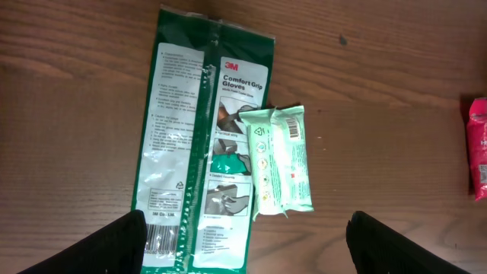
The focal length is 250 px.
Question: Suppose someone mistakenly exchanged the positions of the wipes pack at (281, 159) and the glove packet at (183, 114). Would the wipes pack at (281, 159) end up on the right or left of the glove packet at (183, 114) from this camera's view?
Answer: Left

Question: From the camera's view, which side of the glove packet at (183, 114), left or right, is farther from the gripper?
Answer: Left

